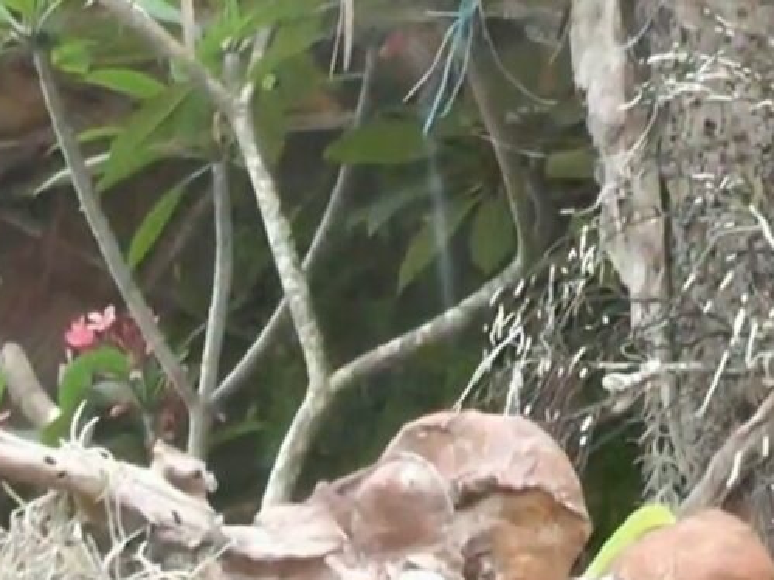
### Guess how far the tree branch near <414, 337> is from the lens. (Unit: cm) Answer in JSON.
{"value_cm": 280.1}

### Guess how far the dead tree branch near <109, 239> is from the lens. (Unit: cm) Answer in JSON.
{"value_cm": 285.2}

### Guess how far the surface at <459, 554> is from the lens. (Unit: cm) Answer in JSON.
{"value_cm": 192.5}

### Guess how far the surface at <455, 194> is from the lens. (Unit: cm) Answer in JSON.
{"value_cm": 312.0}

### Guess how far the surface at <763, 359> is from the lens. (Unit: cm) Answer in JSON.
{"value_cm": 226.8}

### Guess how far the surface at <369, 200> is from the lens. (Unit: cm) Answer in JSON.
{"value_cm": 324.2}

